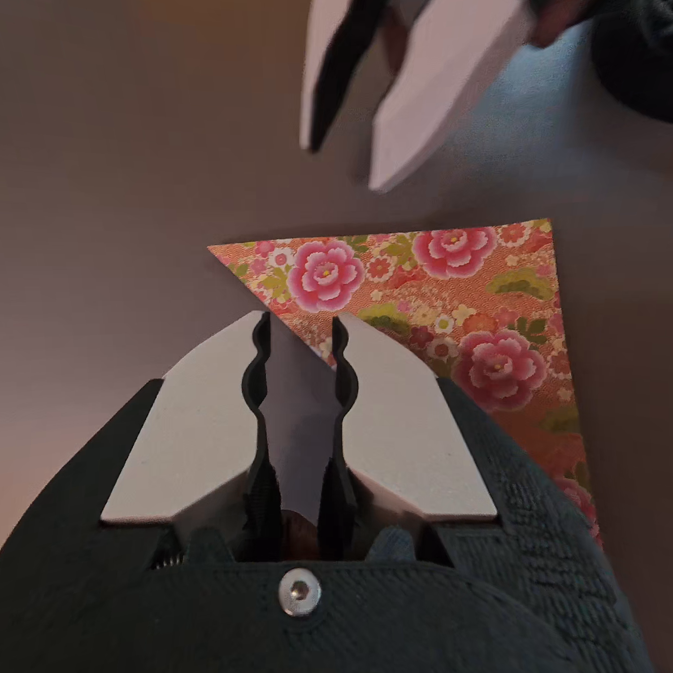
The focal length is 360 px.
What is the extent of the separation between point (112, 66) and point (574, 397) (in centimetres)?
30.3

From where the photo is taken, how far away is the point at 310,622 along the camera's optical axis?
46mm

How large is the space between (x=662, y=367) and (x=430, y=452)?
5.50 inches

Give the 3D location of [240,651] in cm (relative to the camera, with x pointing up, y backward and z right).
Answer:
(-3.9, -4.2, -1.2)

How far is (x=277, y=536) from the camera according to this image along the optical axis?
14.0 cm

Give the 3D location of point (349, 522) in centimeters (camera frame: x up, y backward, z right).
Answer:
(-7.2, -13.9, 0.3)

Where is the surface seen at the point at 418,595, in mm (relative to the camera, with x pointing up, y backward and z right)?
(-35, -50, 11)

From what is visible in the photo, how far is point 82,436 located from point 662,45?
0.315 metres

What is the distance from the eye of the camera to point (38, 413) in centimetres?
15.3

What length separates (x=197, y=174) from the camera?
0.619 feet

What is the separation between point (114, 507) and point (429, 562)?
0.057 m

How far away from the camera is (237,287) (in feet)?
0.560

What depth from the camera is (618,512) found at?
5.68 inches

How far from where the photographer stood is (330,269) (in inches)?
6.67

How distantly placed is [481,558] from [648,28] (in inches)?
9.63

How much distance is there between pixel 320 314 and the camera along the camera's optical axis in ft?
0.540

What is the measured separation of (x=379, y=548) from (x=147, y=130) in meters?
0.235

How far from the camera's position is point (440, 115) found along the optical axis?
111mm
